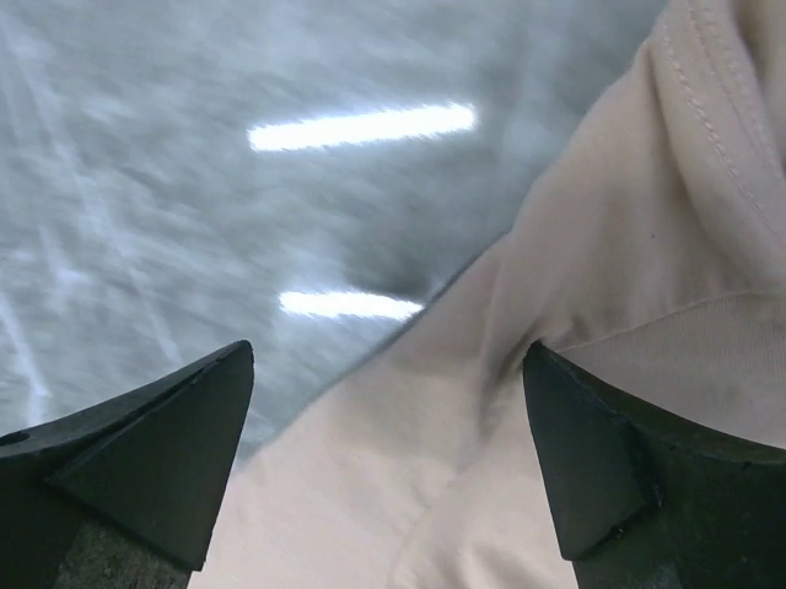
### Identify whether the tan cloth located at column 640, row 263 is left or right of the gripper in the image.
Right, I think.

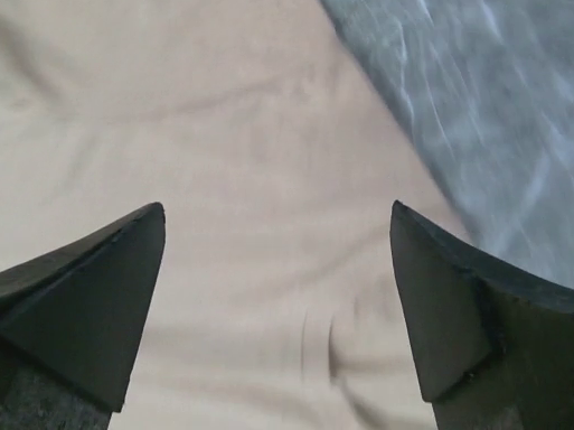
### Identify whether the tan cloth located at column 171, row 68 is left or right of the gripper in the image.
Left, I think.

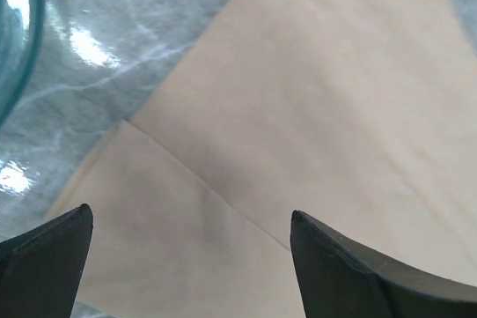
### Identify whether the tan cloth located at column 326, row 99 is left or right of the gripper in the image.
Right, I think.

